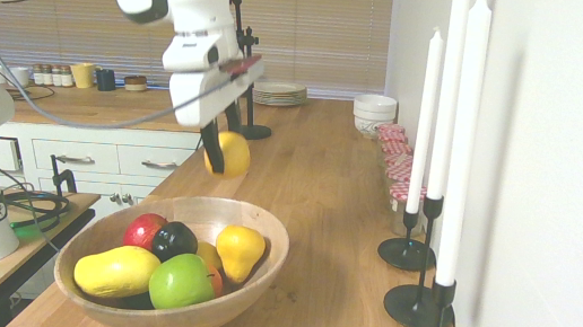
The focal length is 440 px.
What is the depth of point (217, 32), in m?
0.624
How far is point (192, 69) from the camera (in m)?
0.602
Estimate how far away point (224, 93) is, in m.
0.682
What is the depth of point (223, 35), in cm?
63.0
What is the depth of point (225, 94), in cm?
68.6
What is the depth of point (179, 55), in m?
0.591
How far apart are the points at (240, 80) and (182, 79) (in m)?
0.153
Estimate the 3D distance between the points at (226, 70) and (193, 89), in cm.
11.1
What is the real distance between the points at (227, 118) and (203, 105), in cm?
12.9
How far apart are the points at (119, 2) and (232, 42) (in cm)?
17.2
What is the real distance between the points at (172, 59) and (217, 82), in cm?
8.4
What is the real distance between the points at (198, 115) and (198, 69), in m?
0.063
